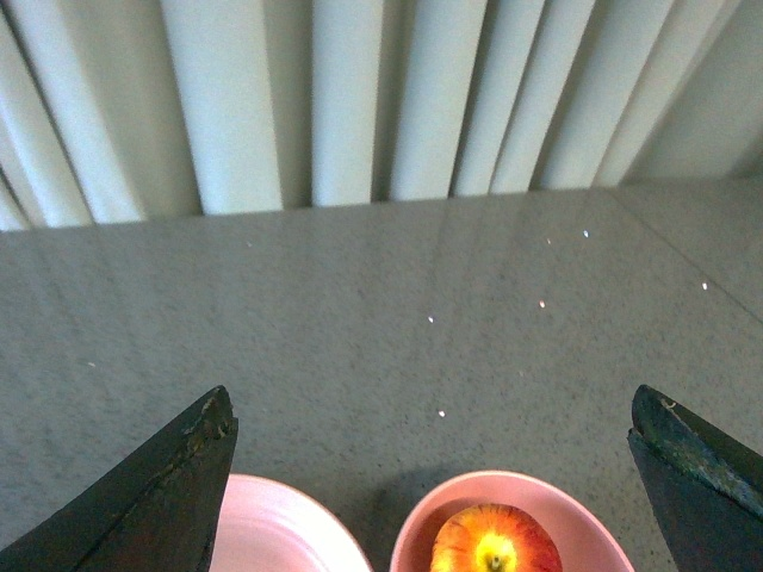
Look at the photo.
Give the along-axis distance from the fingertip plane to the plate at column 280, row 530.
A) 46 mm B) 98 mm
B)
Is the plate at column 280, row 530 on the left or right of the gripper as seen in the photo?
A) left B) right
A)
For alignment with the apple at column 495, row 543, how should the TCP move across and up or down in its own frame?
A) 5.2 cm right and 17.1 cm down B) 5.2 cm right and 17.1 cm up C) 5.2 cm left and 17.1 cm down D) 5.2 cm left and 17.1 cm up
A)
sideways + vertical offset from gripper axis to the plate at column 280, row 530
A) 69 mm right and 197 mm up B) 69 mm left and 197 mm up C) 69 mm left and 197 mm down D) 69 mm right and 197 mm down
C)
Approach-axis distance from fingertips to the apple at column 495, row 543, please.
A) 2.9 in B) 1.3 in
A)
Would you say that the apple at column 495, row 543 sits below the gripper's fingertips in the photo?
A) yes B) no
A)
